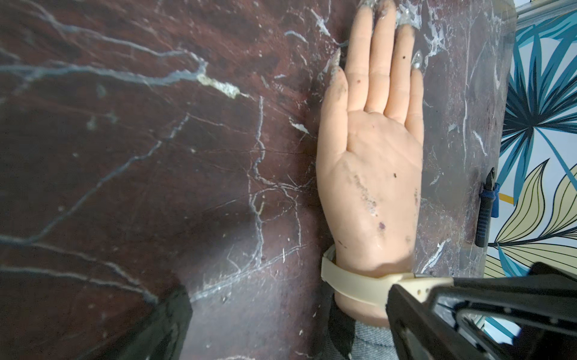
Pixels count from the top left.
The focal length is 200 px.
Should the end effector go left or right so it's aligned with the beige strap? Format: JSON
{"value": "right"}
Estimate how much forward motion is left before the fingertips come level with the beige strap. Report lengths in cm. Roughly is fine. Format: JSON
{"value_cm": 2}
